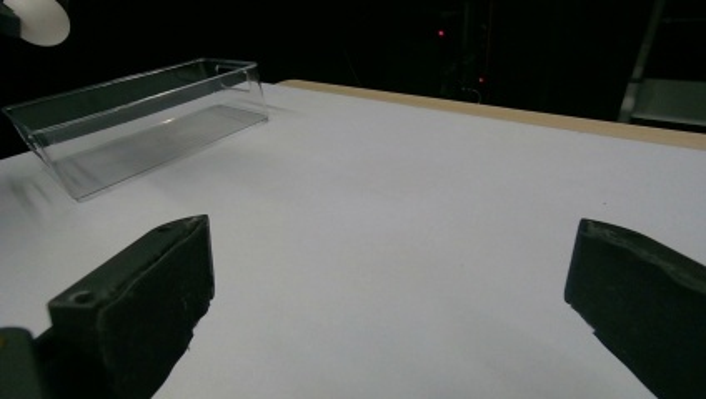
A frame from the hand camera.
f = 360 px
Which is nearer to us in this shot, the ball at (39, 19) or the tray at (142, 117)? ball
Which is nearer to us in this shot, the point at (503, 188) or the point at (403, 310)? point at (403, 310)
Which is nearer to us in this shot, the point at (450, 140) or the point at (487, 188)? point at (487, 188)
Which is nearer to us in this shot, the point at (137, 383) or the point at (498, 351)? point at (137, 383)
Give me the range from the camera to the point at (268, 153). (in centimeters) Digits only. 42.0
